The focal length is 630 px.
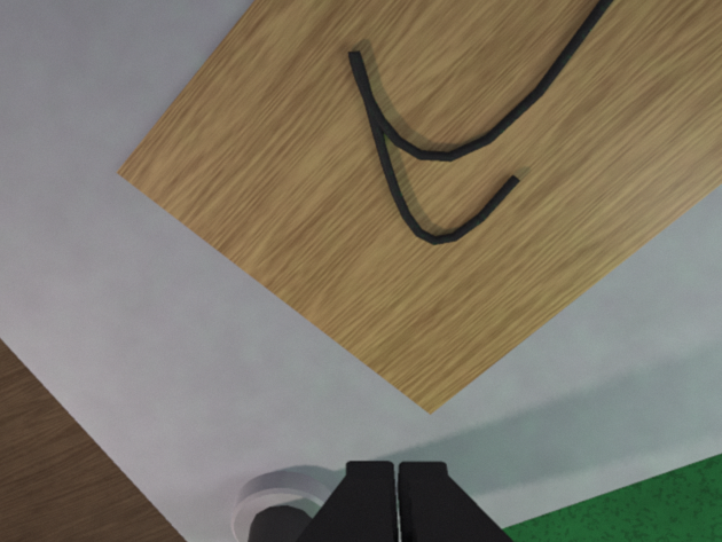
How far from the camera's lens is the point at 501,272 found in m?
0.45

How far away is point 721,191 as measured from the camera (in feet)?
1.39

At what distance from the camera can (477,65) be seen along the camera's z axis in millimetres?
381

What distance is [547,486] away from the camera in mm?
547

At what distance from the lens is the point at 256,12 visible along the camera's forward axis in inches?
14.39

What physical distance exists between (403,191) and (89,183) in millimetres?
208

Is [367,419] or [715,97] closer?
[715,97]

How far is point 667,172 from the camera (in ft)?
1.36

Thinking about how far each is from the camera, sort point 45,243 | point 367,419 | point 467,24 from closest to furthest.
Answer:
point 467,24
point 45,243
point 367,419

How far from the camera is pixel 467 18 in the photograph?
0.37m

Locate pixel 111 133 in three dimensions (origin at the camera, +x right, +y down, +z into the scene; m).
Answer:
(-0.159, -0.088, 0.399)

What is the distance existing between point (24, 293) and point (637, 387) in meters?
0.47

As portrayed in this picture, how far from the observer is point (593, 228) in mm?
432

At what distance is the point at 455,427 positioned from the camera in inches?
20.28

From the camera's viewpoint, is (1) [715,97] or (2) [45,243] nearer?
(1) [715,97]

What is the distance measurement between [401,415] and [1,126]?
1.153 feet

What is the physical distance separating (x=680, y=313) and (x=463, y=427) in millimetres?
188

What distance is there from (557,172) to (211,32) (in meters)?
0.23

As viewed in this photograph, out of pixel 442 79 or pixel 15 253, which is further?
pixel 15 253

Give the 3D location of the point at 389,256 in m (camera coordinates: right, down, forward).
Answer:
(0.020, -0.010, 0.440)

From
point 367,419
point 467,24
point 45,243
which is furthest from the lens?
point 367,419

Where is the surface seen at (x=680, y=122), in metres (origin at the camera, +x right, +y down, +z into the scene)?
(0.204, -0.095, 0.399)

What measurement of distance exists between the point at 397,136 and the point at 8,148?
9.80 inches
